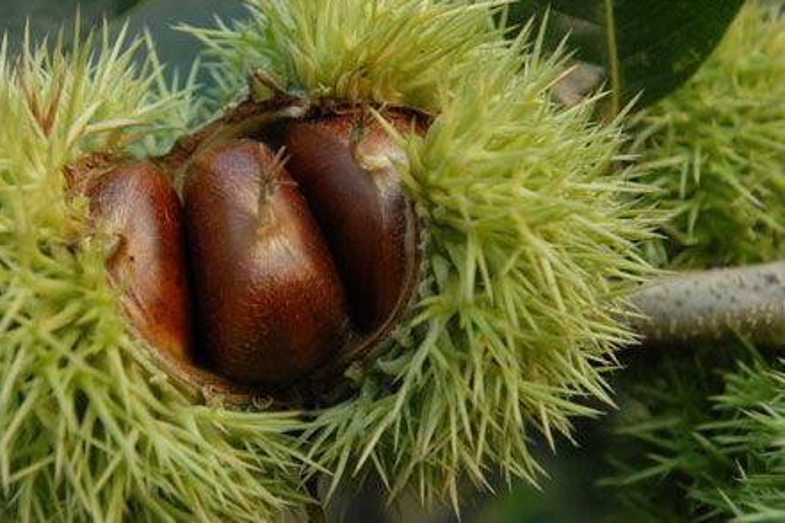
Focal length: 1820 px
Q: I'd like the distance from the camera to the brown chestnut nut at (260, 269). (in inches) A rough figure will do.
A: The camera is 8 in from the brown chestnut nut at (260, 269).
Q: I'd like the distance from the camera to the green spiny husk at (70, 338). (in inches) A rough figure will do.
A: The camera is 8 in from the green spiny husk at (70, 338).
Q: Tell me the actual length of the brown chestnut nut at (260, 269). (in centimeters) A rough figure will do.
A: I'd say 3 cm.
